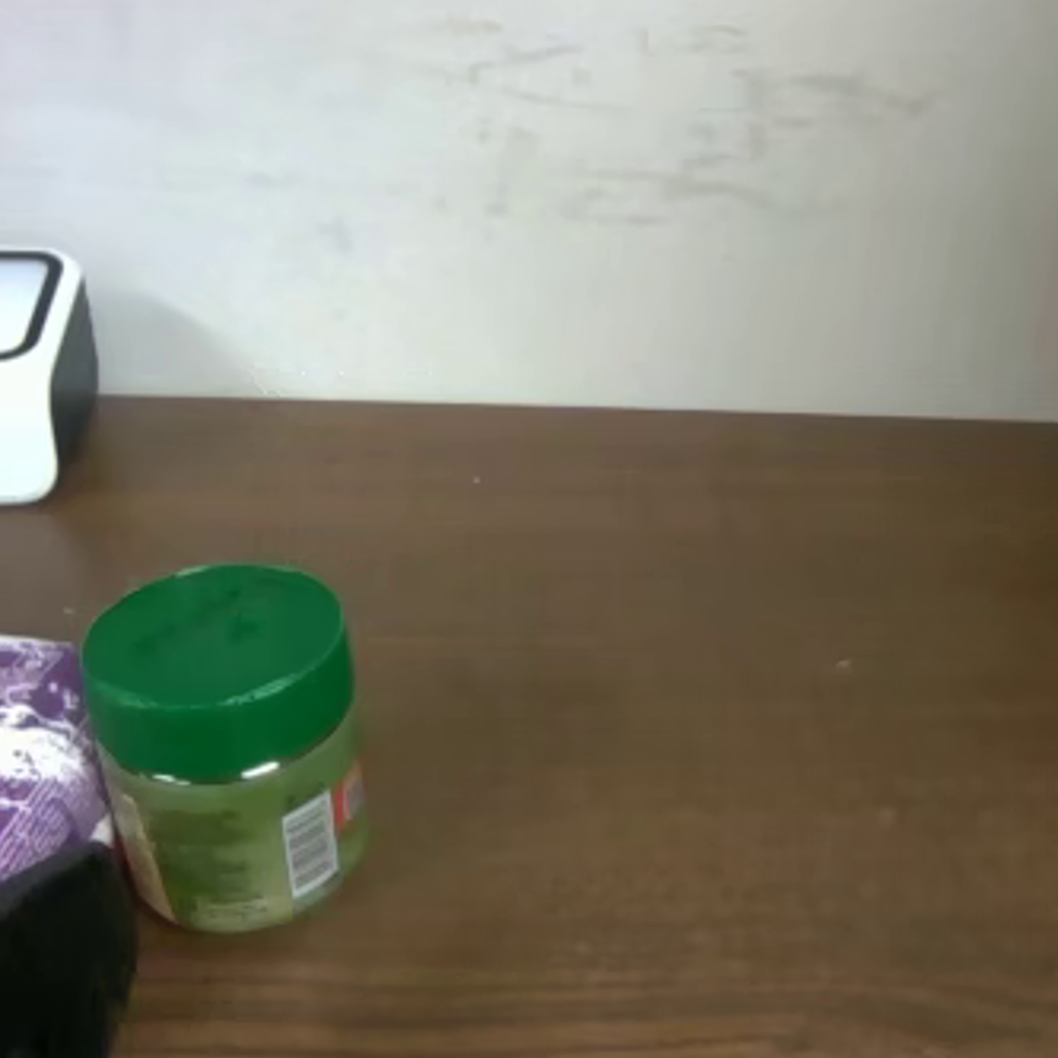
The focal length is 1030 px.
Query: For the green-capped jar to come early in a sideways sweep across the picture, which side should the sweep start on, right or left?
Result: Left
Query: If the photo were rotated 360 degrees, which side would the green-capped jar end up on, right or left?
Result: Left
